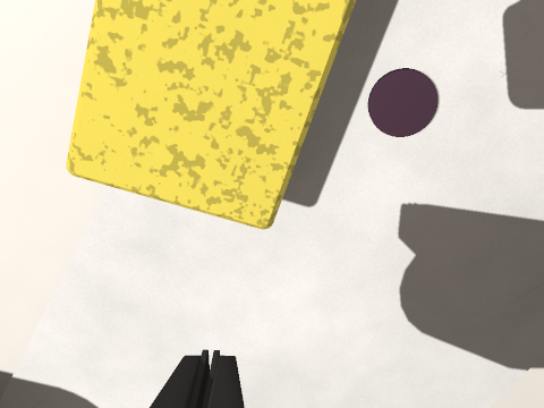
the point at (126, 271) depth value: 231 mm
viewer distance to the coin at (402, 102): 195 mm
the sponge at (203, 99) vs the point at (524, 342) farther: the point at (524, 342)
